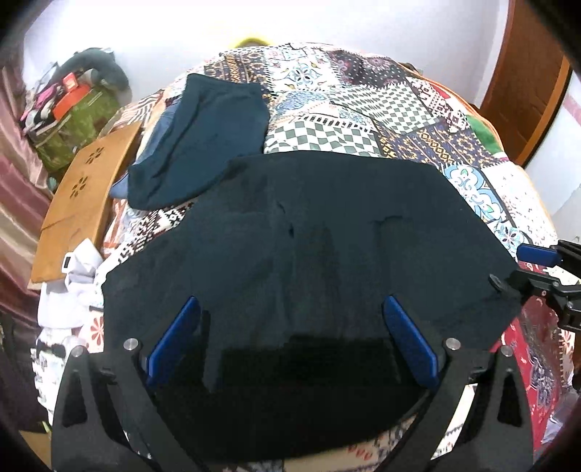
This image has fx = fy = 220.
Operator: Order the spot at pixel (125,238) and the spot at pixel (286,270) by distance to the camera: which is closest?
Robot: The spot at pixel (286,270)
Operator: How far is the spot at pixel (267,253) from me, looking through this camera?
Robot: ~148mm
Operator: How far is the spot at pixel (260,315) from where the picture was taken?
Robot: ~127mm
Operator: Work out how far the spot at pixel (286,270) is from the spot at pixel (125,238).
Robot: ~317mm
Operator: The spot at pixel (328,231) and the spot at pixel (267,119): how much farther off is the second one?
Robot: ~238mm
Operator: What distance is the spot at pixel (393,90) from the camera at?
Robot: ~442mm
Operator: What distance separates the spot at pixel (260,315) from the spot at pixel (328,231)?
Robot: ~74mm
